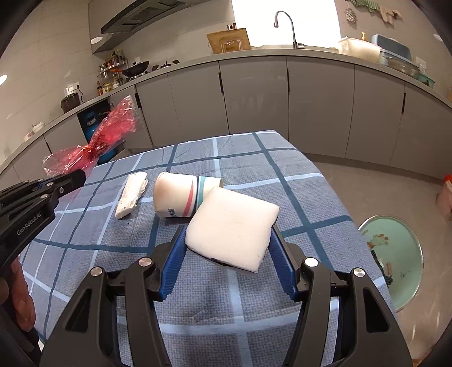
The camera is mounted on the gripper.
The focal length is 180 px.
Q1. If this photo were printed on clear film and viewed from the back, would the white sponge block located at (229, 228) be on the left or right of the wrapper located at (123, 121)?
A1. left

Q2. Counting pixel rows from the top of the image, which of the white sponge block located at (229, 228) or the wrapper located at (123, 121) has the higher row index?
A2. the white sponge block

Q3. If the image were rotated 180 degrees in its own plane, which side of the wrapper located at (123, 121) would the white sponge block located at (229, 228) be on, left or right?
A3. left

